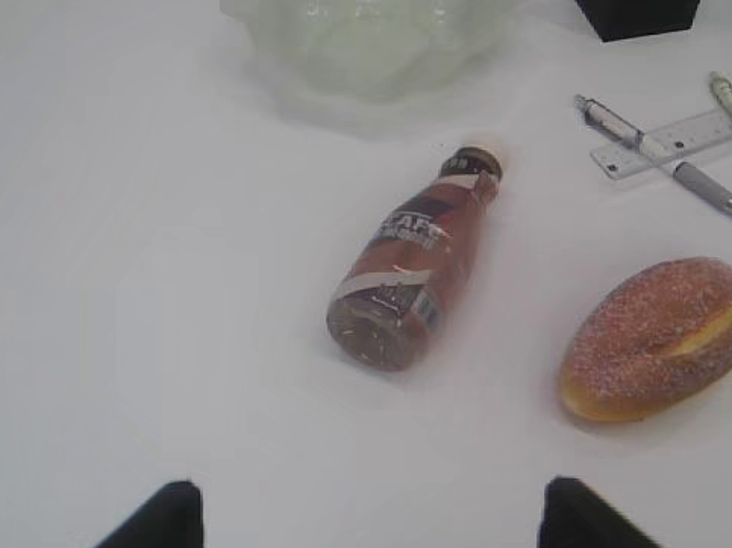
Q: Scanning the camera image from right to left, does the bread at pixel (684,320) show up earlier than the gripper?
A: Yes.
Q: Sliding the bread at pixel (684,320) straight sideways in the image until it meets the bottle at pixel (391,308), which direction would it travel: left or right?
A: Left.
